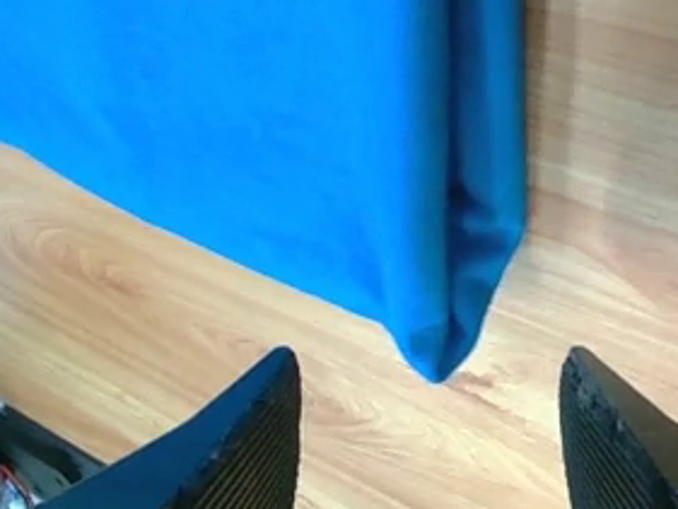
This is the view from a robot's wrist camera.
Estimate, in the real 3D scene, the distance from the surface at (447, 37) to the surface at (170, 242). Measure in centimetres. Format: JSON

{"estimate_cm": 14.8}

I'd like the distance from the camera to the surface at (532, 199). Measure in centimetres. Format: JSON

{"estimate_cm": 16.5}

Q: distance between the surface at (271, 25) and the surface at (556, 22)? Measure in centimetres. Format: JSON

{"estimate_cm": 4.7}

